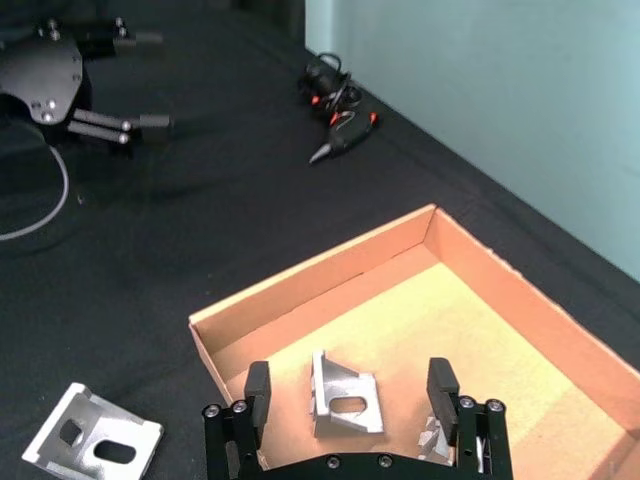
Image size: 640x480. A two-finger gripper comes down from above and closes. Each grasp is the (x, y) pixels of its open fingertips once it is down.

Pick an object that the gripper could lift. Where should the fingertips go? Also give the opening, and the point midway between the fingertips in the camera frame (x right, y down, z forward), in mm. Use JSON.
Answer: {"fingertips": [[330, 356], [338, 450]], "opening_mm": 54, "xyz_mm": [9, 93, 228]}

